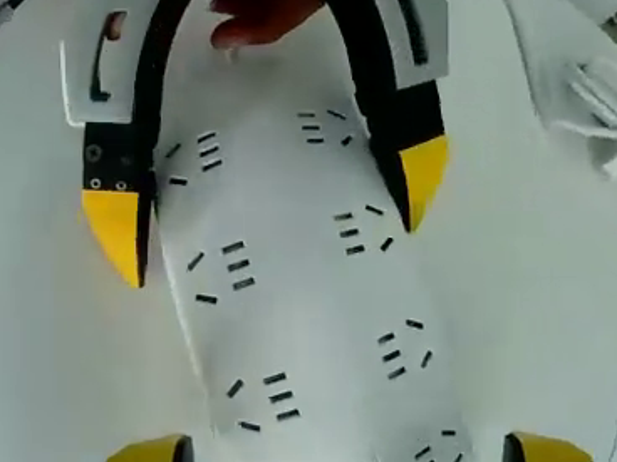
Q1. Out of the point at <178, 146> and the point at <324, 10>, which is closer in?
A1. Pretty sure it's the point at <178, 146>.

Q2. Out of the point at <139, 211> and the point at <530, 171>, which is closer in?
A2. Pretty sure it's the point at <139, 211>.

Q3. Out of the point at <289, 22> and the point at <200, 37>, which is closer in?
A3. Pretty sure it's the point at <289, 22>.

